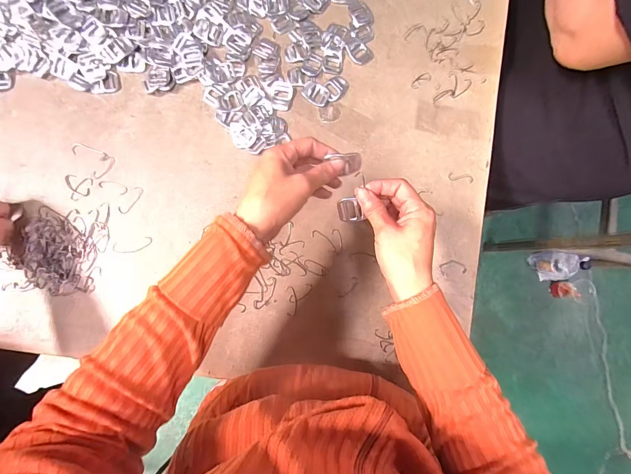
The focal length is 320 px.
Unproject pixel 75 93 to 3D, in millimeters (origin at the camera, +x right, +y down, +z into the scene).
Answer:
(-341, -204, 456)

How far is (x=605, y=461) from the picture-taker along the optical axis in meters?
1.39

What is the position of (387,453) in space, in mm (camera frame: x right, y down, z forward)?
(55, 166, 247)

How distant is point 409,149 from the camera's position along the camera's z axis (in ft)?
1.57

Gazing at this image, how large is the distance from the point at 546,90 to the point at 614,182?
0.17m

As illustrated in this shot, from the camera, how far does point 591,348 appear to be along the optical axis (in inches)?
55.75

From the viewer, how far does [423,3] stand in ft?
1.66

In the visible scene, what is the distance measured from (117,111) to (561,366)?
1.76m

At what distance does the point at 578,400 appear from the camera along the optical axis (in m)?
1.39

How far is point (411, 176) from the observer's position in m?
0.48

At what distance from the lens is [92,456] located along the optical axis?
8.42 inches

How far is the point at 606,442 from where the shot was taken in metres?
1.40

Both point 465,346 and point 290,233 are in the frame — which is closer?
point 465,346

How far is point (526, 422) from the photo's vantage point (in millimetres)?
1334

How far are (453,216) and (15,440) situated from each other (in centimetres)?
51.0

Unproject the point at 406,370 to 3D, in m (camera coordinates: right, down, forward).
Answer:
(0.086, 0.127, 0.305)

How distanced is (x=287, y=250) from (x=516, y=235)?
1.34 meters

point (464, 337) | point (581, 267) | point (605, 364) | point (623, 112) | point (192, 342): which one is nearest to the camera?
point (192, 342)

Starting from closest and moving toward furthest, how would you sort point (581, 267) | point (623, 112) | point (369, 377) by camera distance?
1. point (369, 377)
2. point (623, 112)
3. point (581, 267)

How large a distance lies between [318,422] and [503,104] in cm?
59.7

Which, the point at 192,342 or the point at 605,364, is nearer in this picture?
the point at 192,342

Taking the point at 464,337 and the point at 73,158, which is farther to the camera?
the point at 73,158

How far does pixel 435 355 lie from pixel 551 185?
45.6 centimetres
